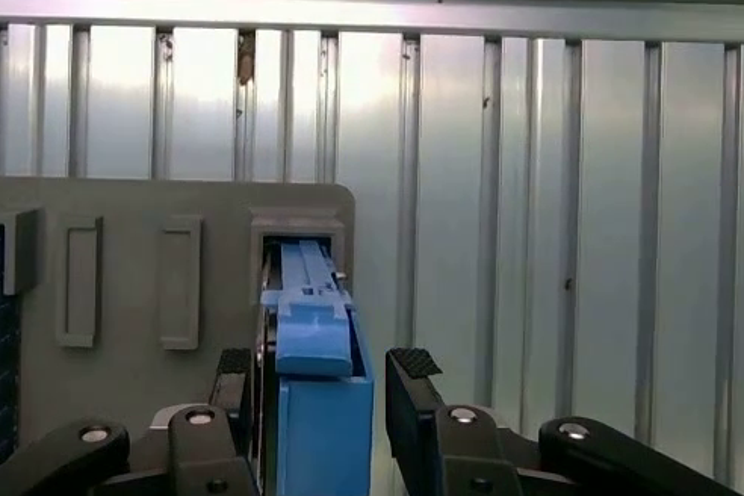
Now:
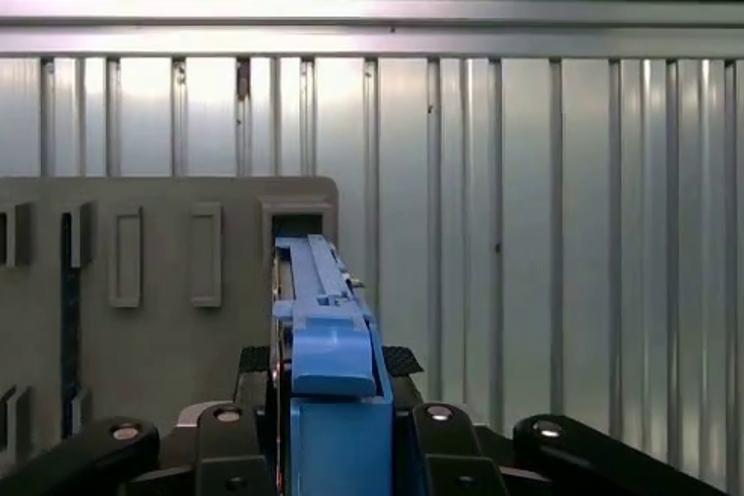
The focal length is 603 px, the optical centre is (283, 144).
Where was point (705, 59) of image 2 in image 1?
out of view
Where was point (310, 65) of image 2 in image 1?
[333, 42]
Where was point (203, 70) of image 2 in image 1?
[195, 44]
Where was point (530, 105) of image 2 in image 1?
[617, 101]
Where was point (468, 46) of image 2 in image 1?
[538, 22]
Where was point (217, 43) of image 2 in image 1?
[214, 10]
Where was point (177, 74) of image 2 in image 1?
[163, 49]
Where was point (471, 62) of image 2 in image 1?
[541, 43]
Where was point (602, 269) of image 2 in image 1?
[708, 319]
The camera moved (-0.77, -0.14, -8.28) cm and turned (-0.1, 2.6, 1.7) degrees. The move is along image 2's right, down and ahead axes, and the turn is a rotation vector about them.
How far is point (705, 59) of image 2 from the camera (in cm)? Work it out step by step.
Match in image 1: out of view, so can't triangulate
Depth: about 38.8 cm
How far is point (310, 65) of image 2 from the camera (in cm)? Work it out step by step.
Match in image 1: (333, 42)
Lens distortion: small
Corrected for the turn = (333, 42) rotated by (0.1, -2.6, -1.7) degrees = (302, 40)
Disparity in y = 40 - 65 = -25 px
Pixels from centre = 40 - 144 = -104 px
Depth = (focal length * move down - pixels from centre * move ahead) / disparity = (603 * (-0.14) - (-104) * (-8.28)) / (-25) = (-84.42 - 861.12) / (-25) = -945.54 / (-25) = 37.8 cm
